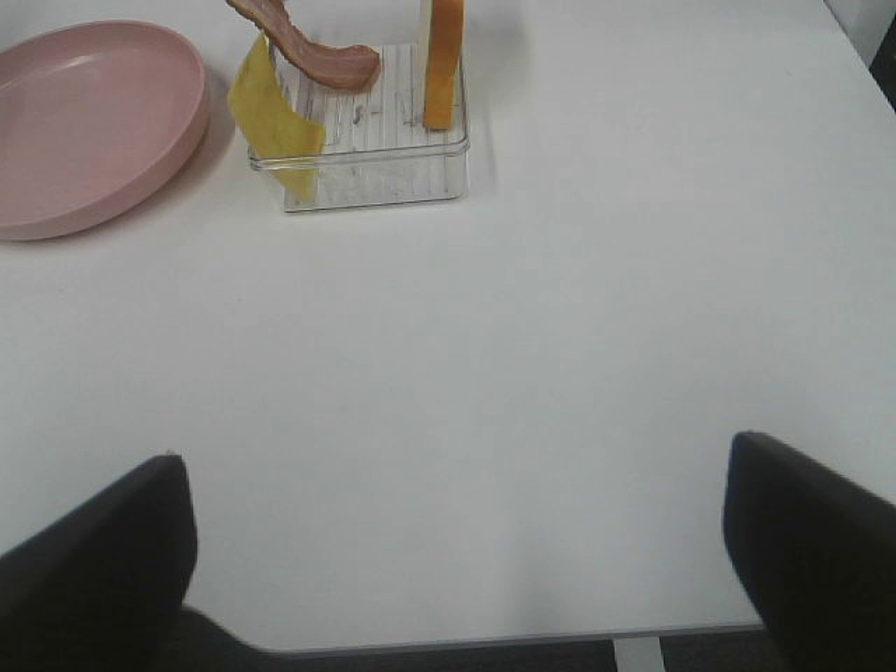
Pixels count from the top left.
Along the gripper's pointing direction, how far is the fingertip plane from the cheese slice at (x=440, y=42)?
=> Around 0.359 meters.
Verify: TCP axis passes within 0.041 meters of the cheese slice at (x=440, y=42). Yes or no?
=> No.
